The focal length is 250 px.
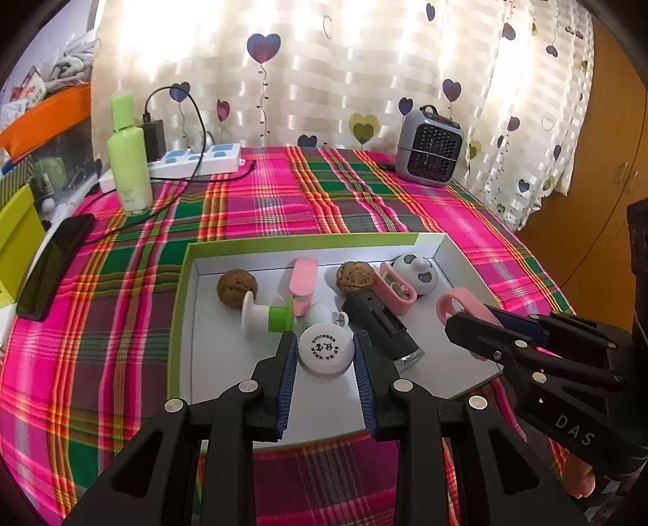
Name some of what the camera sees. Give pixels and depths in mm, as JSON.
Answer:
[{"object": "box", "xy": [184, 283], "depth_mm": 151}]

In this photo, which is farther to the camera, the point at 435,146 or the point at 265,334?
the point at 435,146

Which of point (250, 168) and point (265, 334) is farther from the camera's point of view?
point (250, 168)

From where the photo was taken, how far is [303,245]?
199 millimetres

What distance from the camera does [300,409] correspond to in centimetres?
13.6

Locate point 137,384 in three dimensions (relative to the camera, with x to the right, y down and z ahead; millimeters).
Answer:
(-127, 75, 122)

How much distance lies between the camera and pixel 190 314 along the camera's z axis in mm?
160

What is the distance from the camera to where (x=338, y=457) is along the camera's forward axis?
0.387 feet

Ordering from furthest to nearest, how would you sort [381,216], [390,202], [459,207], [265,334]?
[459,207] → [390,202] → [381,216] → [265,334]

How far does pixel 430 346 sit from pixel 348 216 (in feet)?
0.568

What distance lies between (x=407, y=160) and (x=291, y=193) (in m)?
0.210

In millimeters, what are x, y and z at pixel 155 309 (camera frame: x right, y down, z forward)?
(-134, 27, 165)

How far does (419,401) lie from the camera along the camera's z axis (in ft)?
0.223

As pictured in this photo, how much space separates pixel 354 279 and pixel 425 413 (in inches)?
5.02

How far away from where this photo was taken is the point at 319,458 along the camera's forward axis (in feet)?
0.383

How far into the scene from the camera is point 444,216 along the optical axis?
33.6 centimetres

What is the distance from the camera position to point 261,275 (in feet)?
0.671

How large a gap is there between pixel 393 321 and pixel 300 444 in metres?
0.102
